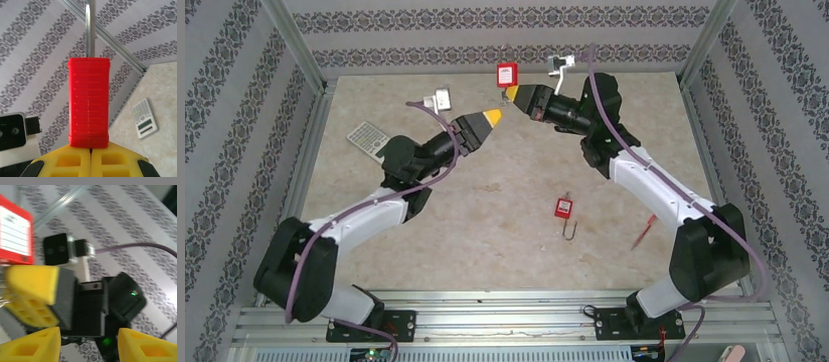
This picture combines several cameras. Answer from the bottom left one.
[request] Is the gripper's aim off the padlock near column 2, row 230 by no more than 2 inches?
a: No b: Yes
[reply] a
